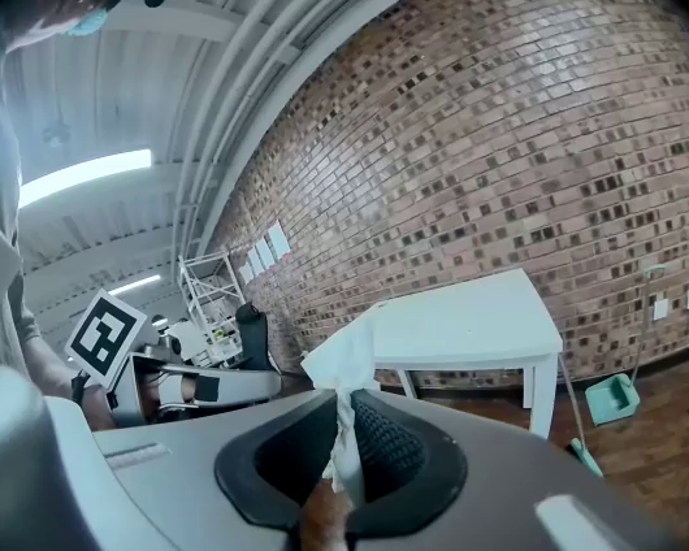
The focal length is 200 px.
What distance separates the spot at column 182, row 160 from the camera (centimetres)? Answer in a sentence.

In this image, the depth of the spot at column 182, row 160 is roughly 169.1 centimetres.

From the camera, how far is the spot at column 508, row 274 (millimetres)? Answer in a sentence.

Along the camera's viewing axis, the spot at column 508, row 274 is 677 millimetres out.

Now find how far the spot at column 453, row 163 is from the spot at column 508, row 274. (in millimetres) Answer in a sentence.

The actual distance between the spot at column 508, row 274 and the spot at column 453, row 163 is close to 545 millimetres.

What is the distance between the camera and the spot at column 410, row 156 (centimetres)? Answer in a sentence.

Relative to the camera, the spot at column 410, row 156 sits at a depth of 87.5 centimetres.

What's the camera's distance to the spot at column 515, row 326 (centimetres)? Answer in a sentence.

Measured from the camera, the spot at column 515, row 326 is 36.1 centimetres away.

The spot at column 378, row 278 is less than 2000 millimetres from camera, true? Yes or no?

yes

